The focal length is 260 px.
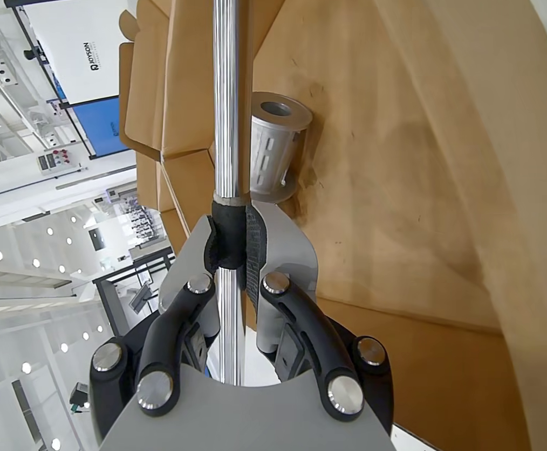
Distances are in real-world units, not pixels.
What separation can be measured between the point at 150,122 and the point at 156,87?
48mm

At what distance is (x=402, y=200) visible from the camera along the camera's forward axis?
0.478ft

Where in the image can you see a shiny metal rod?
(232, 79)

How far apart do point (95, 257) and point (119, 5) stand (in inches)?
194.53

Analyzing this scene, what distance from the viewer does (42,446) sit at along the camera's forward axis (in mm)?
3412

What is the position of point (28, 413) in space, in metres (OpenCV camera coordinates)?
(-3.624, 2.811, 3.447)

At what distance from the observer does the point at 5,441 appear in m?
2.857

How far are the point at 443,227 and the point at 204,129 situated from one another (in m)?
0.265

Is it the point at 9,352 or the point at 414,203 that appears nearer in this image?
the point at 414,203

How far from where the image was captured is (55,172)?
3.618 meters

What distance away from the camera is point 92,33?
2.362 m

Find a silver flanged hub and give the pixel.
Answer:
(274, 154)

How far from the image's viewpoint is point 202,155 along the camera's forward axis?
0.350m

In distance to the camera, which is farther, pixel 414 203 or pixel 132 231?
pixel 132 231

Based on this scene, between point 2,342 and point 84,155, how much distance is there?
3.113 m

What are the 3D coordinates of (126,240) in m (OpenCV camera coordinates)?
(-3.232, 0.368, 5.412)

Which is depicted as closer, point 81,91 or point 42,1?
point 42,1

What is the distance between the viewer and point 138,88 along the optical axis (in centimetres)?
32.2

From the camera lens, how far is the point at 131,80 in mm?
322
